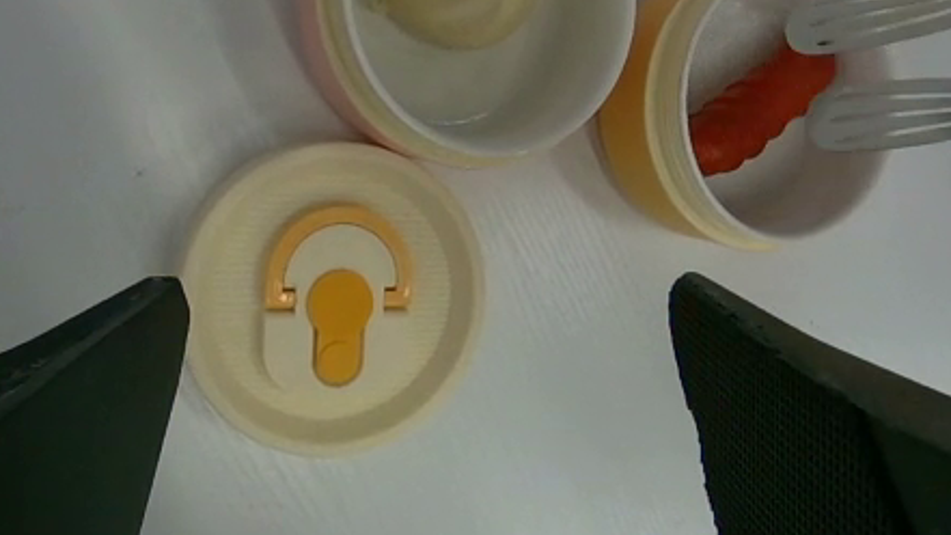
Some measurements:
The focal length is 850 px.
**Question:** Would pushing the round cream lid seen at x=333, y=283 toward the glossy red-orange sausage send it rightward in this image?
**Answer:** yes

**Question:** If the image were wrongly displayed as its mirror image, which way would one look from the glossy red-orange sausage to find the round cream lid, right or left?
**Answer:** right

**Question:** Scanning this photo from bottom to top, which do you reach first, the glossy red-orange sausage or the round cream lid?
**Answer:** the round cream lid

